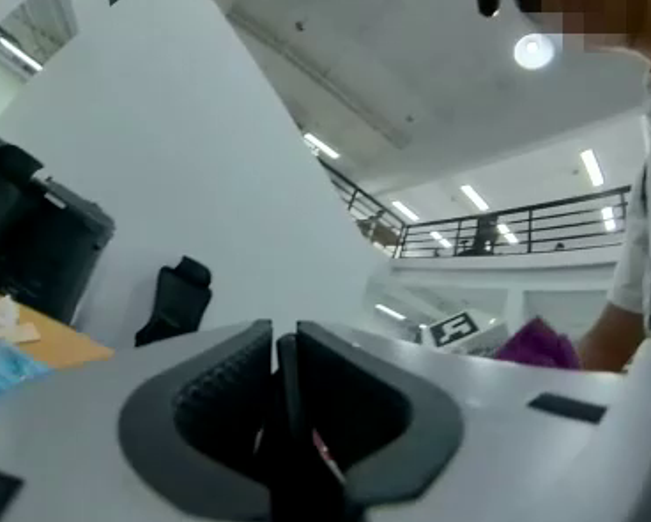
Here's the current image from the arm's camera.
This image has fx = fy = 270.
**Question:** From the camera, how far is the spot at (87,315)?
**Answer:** 1622 millimeters

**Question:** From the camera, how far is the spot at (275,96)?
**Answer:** 2358 millimeters

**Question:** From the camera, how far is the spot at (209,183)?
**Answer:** 2079 millimeters

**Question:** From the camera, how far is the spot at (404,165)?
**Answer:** 6429 millimeters

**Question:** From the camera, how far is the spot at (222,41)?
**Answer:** 1977 millimeters

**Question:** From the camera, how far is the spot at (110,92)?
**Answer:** 1499 millimeters

